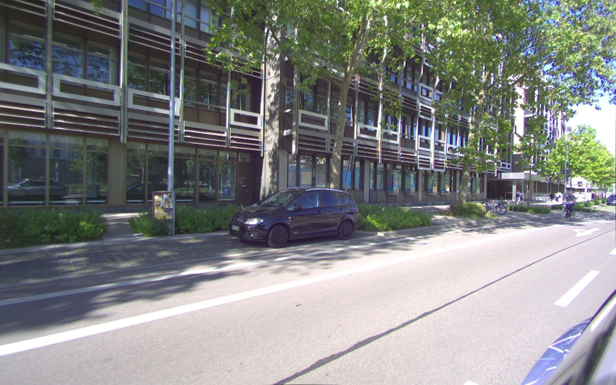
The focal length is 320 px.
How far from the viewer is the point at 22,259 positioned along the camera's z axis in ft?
20.7

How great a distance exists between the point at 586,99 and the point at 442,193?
14.0 m

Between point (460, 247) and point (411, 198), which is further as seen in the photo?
point (411, 198)

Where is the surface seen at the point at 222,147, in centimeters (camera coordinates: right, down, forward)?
(-460, -224, 1796)

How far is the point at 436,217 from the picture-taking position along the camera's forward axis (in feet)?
56.5

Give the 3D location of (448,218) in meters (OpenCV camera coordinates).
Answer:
(7.59, 1.50, 16.78)

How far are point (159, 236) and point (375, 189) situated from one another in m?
17.3

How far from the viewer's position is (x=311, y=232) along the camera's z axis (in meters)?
9.11

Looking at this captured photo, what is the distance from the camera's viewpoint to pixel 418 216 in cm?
1354

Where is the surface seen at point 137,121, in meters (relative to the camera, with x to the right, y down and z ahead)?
(-7.89, -3.08, 15.11)

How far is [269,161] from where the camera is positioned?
713 inches

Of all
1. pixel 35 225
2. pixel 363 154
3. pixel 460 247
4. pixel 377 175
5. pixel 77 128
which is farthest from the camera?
pixel 377 175

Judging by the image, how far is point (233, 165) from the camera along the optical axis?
69.6 ft

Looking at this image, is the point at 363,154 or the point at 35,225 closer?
the point at 35,225

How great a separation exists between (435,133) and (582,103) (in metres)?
14.9

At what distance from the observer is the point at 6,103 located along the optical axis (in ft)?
39.8

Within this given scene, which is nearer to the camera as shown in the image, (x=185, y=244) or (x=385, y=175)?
(x=185, y=244)

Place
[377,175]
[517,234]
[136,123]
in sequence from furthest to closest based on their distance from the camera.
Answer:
1. [377,175]
2. [136,123]
3. [517,234]

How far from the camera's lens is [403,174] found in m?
26.0

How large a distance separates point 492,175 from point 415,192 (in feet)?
63.6

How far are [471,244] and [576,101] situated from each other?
10.3 metres

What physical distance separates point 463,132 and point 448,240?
1063 inches

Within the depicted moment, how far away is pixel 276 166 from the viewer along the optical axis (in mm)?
17672
